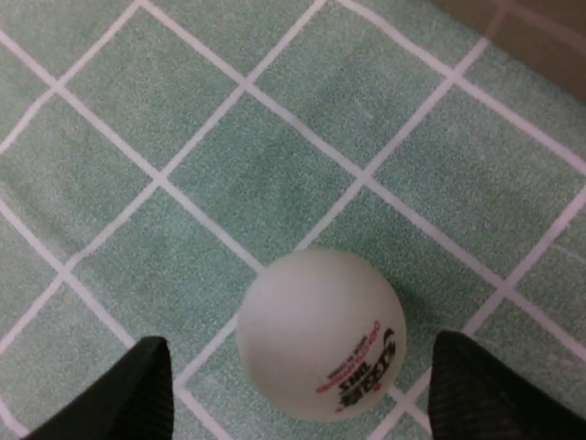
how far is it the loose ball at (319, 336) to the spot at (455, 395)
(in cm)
Going straight from the loose ball at (319, 336) to the spot at (455, 395) covers 3.1 cm.

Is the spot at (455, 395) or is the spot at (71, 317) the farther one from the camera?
In this photo, of the spot at (455, 395) and the spot at (71, 317), the more distant one is the spot at (71, 317).

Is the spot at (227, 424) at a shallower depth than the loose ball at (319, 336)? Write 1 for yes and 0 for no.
0

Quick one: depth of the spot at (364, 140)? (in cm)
The estimated depth of the spot at (364, 140) from the camera is 17.3 cm.

